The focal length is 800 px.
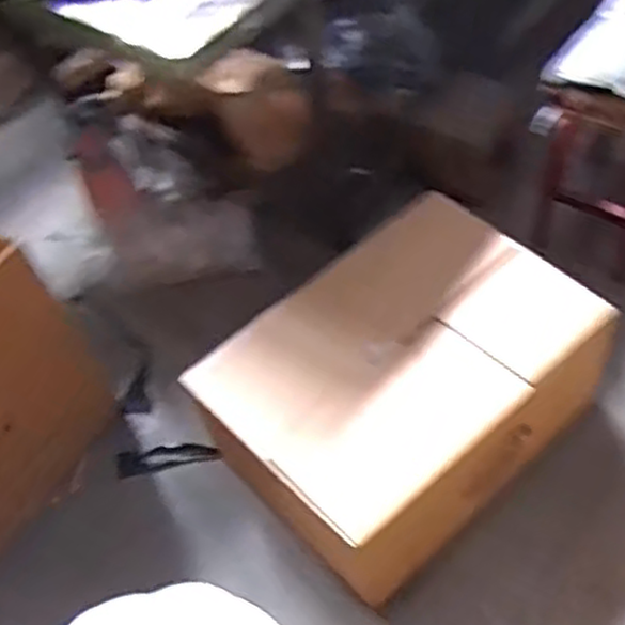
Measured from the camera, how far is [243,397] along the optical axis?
139.3 centimetres

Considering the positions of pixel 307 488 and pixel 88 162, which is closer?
pixel 307 488

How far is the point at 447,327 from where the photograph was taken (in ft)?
4.736

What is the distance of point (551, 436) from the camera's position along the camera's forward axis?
4.855 ft

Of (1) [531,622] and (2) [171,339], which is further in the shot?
(2) [171,339]

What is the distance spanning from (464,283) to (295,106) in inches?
31.74

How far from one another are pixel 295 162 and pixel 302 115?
116 millimetres

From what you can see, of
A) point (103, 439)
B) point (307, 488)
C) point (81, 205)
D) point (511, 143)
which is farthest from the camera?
point (81, 205)

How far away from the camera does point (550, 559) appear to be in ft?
4.585

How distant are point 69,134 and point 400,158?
1.071m

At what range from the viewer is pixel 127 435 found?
178.8cm

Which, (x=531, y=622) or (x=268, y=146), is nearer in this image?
(x=531, y=622)

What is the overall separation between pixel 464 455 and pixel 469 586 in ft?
0.834

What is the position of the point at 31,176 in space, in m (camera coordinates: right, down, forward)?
(-0.840, -0.401, 2.602)

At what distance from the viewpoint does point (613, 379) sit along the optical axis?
168.7 cm

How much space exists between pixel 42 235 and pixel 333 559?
1.242 metres

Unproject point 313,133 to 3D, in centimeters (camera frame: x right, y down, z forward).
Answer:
(0.9, -45.6, 213.5)

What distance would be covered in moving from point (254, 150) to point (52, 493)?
3.067 ft

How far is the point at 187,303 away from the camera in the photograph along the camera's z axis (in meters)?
1.872

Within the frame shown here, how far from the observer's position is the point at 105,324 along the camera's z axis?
179.4 cm

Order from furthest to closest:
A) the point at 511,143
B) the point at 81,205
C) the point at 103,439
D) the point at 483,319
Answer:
the point at 81,205
the point at 511,143
the point at 103,439
the point at 483,319

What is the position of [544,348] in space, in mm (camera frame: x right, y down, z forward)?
(410, 64, 1387)

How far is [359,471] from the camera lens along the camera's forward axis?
1.296 m
